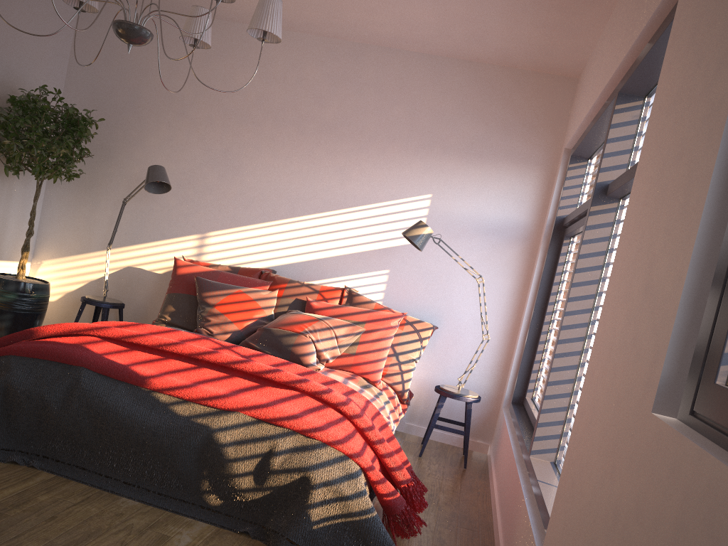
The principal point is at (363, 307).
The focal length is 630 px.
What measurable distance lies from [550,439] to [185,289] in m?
2.73

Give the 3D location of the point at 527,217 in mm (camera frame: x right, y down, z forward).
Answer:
(1240, -684, 4763)

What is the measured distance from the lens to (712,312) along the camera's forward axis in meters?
1.22

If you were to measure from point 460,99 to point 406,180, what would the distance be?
73 centimetres

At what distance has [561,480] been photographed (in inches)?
79.2

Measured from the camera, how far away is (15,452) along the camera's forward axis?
9.50ft

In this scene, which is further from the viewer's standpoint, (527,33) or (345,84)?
(345,84)

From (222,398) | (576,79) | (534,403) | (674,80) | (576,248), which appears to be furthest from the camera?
(576,79)

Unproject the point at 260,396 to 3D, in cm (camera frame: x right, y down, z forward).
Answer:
(-49, 42, 295)

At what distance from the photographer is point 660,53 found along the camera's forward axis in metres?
2.49

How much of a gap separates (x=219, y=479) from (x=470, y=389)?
258 cm

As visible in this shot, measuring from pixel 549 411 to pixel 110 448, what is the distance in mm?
2079

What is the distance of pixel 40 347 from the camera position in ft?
10.00

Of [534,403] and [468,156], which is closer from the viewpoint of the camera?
[534,403]

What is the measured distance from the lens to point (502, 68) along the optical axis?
4.76m

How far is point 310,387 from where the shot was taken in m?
3.03

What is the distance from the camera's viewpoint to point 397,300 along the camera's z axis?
4.95 metres

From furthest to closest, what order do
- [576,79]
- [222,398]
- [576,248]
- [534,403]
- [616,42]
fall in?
[576,79] → [534,403] → [576,248] → [616,42] → [222,398]

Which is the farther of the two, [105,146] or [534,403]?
[105,146]

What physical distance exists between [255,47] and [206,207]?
135 cm

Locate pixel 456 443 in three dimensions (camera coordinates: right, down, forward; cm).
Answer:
(72, 106, 490)

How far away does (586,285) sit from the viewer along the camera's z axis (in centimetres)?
306

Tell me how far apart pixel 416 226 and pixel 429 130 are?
0.98m
